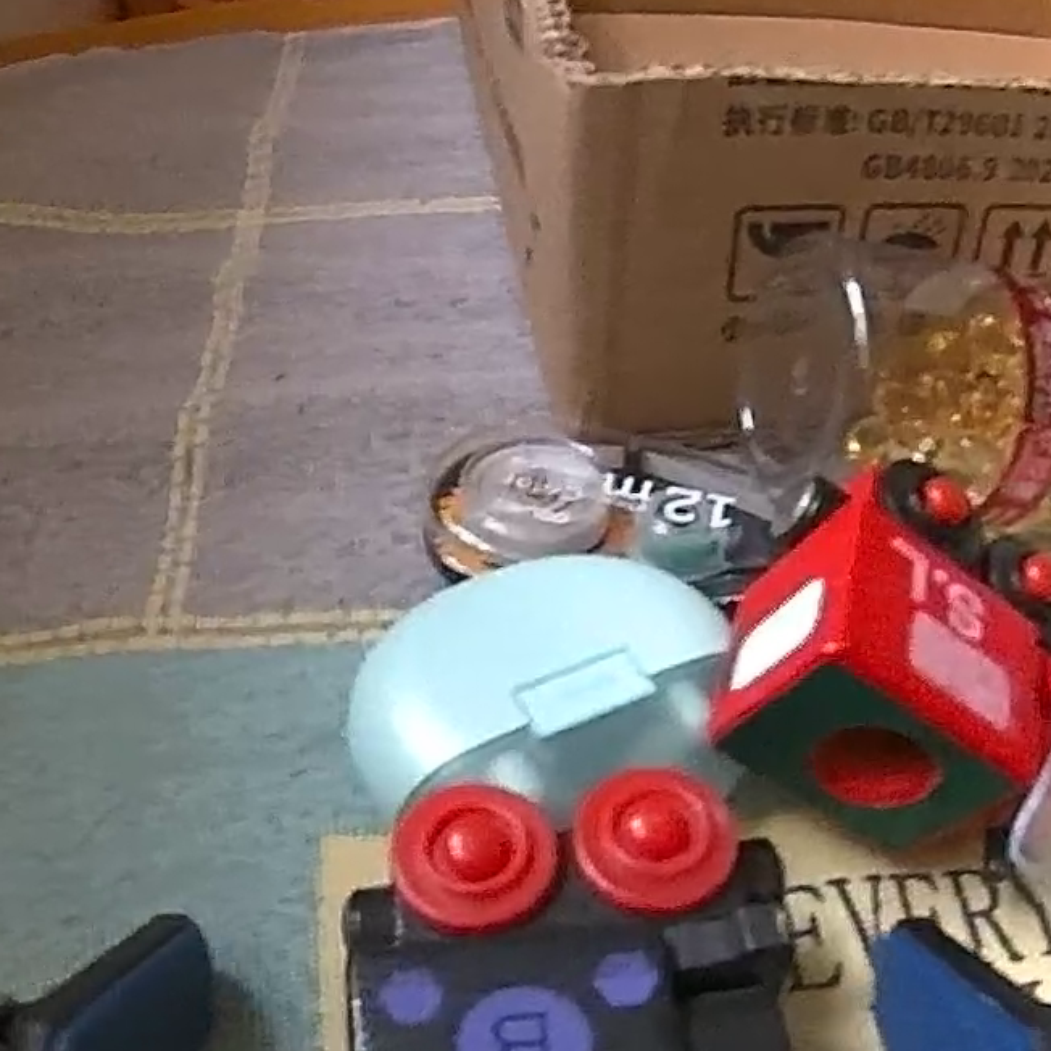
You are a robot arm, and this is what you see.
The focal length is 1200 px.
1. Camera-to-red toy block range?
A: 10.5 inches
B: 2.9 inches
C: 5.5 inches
C
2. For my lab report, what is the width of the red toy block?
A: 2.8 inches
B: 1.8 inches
B
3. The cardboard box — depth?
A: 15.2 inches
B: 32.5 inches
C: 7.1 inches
C
